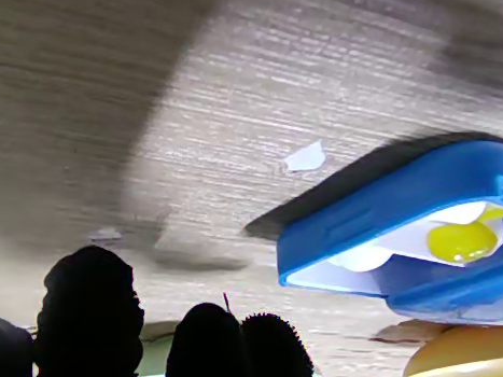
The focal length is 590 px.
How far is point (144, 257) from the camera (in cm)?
16.9
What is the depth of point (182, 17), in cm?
7.9
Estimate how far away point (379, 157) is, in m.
0.116
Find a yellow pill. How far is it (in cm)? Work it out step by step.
Position in the image: (461, 241)
Endpoints: (429, 245), (497, 240)
Size in pixels = sqrt((497 - 429)^2 + (245 - 240)^2) = 68 px
Actual size: about 1.4 cm
Distance from the camera = focal length * actual size / size in pixels = 590 * 1.4 / 68 = 12.1 cm
